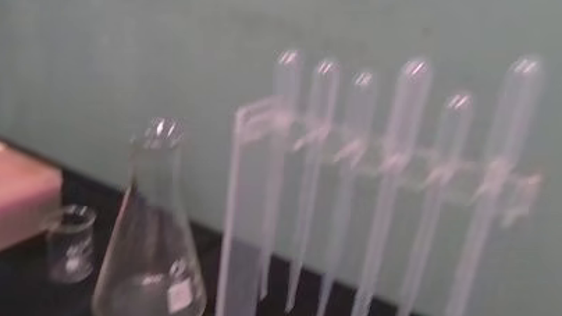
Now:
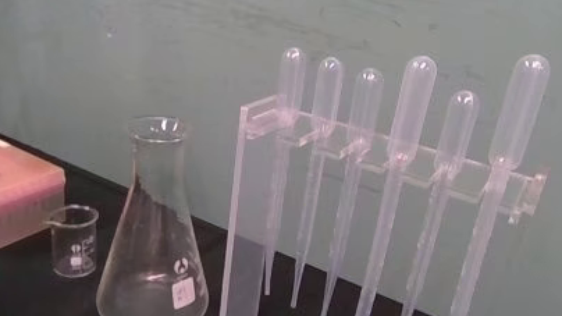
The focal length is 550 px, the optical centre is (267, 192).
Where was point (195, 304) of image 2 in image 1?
[192, 306]
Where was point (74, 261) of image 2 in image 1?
[70, 263]
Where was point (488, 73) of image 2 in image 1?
[484, 75]
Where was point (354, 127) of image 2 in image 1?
[349, 130]
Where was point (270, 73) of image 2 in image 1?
[266, 75]
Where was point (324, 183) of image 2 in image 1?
[321, 185]
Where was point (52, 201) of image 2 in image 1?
[48, 203]
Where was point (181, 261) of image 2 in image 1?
[177, 263]
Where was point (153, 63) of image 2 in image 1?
[150, 66]
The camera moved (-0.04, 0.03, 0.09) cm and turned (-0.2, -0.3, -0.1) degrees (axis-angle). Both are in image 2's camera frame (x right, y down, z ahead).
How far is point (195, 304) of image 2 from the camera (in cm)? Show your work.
In image 1: (192, 306)
Lens distortion: small
Corrected for the turn = (192, 306) rotated by (0.2, 0.3, 0.1) degrees = (195, 304)
Parallax in x = 195 - 195 = 0 px, too small to triangulate
Depth ~ 40.1 cm
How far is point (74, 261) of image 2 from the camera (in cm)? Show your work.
In image 1: (70, 263)
Lens distortion: small
Corrected for the turn = (70, 263) rotated by (0.2, 0.3, 0.1) degrees = (73, 261)
Parallax in x = 73 - 74 = -1 px, too small to triangulate
Depth ~ 44.7 cm
